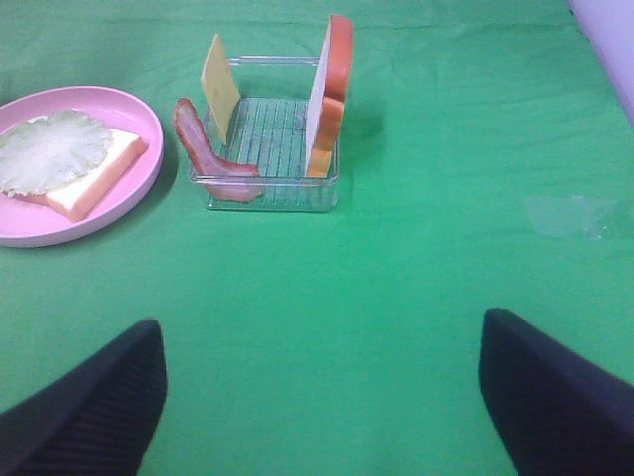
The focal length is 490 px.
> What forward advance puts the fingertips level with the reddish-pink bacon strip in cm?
33.4cm
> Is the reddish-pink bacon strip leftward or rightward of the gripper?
left
